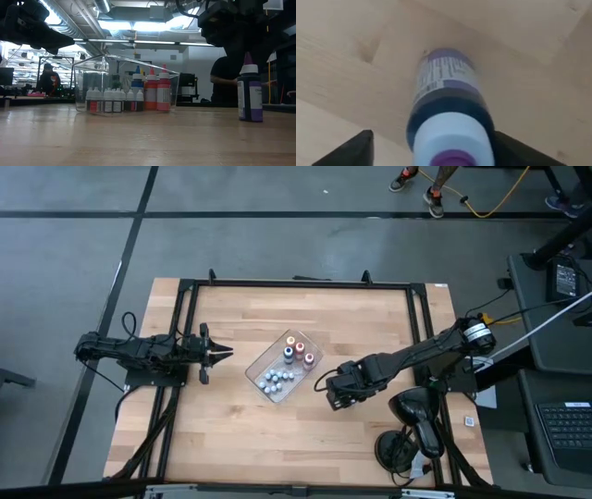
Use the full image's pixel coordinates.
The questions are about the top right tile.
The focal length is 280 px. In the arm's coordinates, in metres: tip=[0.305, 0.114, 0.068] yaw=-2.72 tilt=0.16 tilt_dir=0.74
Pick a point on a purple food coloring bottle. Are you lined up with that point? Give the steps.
Purple food coloring bottle: at (449, 112)
Spot straight below the gripper: (437, 142)
Error right in the picture ≈ 0.004 m
Error up in the picture ≈ 0.016 m
Picture right, in the arm's axes = (cos(yaw), sin(yaw)) = (cos(-2.72), sin(-2.72)) = (-0.912, -0.409)
Picture up, in the arm's axes = (-sin(yaw), cos(yaw)) = (0.409, -0.912)
Move = error right × picture right + error up × picture up = 0.004 × (-0.912, -0.409) + 0.016 × (0.409, -0.912) = (0.003, -0.016) m
Goal = tip + move = (0.305, 0.114) + (0.003, -0.016) = (0.308, 0.098) m
Distance to move = √(0.003² + (-0.016)²) = 0.016 m
Lined up (within 0.02 m)? 0.016 < 0.02, so yes
